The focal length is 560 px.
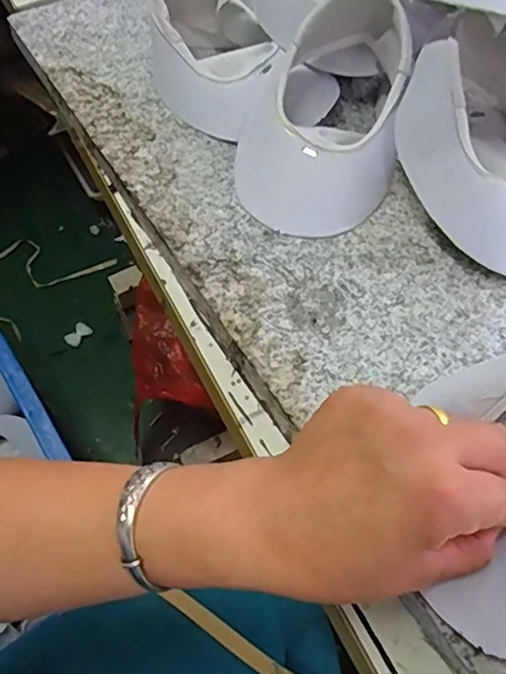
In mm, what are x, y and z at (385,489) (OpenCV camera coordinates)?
(50, 58, 211)

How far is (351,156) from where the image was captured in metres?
0.36

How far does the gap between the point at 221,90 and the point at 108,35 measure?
145 millimetres

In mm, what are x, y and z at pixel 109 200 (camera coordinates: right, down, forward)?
(-110, -105, 427)

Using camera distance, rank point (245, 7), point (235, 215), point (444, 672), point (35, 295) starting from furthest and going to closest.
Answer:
point (35, 295), point (245, 7), point (235, 215), point (444, 672)

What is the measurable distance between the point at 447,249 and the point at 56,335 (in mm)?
1004

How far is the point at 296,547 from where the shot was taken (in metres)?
0.22

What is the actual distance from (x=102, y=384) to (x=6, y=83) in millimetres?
760

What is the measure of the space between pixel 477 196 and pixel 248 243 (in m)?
0.14

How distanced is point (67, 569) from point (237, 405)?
0.13 meters

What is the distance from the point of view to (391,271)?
0.35 meters

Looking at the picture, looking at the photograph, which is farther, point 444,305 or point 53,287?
point 53,287

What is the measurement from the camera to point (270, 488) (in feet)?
0.78

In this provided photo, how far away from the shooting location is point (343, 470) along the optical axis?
225mm

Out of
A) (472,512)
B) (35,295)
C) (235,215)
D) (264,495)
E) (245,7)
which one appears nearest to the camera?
(472,512)

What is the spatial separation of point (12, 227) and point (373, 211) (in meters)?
1.39

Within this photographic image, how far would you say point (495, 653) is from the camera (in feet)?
0.78

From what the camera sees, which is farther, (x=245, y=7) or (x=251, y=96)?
(x=245, y=7)

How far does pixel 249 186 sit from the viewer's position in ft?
1.25

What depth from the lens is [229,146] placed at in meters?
0.41

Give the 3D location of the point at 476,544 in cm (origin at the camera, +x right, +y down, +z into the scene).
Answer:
(9.5, 8.9, 24.0)

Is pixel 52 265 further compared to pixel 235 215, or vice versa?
pixel 52 265

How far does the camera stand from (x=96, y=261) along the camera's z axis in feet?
4.27
